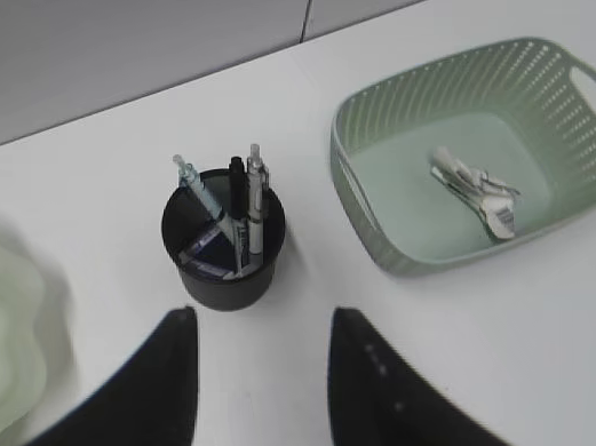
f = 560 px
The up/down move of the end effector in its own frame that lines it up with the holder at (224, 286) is 4.5 inches down.
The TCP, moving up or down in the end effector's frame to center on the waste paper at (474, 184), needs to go 3.5 inches down.
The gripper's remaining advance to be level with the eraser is 9.8 inches.
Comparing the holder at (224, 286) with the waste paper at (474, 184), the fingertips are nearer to the holder.
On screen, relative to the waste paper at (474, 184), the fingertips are lower.
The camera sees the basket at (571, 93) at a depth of 17.6 inches.
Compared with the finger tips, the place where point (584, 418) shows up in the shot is lower.
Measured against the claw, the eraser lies left.
